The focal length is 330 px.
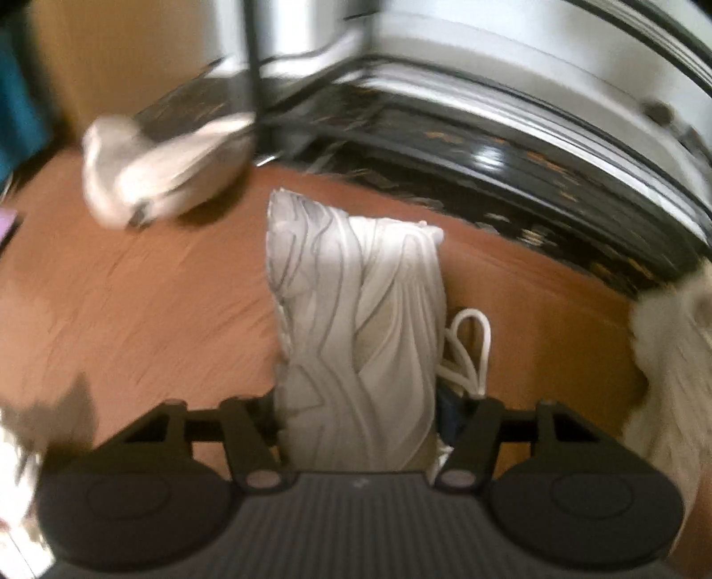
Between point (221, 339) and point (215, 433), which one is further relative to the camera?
point (221, 339)

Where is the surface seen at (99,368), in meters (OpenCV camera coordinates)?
(-0.219, 0.054, 0.209)

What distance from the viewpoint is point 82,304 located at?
0.782 ft

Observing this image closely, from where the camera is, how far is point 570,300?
26.6 cm

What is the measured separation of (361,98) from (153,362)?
1.523 feet

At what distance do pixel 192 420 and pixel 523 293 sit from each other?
0.270 metres

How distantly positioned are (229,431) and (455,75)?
0.564 meters

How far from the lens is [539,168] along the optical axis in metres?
0.380

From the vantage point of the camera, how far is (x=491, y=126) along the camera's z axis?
1.414 ft

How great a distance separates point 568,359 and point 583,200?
254 mm

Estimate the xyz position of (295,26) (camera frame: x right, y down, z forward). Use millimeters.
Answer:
(-131, -566, 486)

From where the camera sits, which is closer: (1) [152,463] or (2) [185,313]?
(1) [152,463]

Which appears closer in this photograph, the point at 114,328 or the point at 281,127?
the point at 114,328

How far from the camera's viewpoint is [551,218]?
258 millimetres

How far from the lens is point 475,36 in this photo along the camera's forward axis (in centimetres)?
89.4

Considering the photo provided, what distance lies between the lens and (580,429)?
74 mm

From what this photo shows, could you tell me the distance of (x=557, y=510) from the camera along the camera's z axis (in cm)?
4.4

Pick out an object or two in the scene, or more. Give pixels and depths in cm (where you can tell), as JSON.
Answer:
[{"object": "patterned shoe", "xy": [14, 463]}, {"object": "white sneaker", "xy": [356, 321]}, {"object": "beige shoe", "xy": [164, 177], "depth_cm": 20.5}]
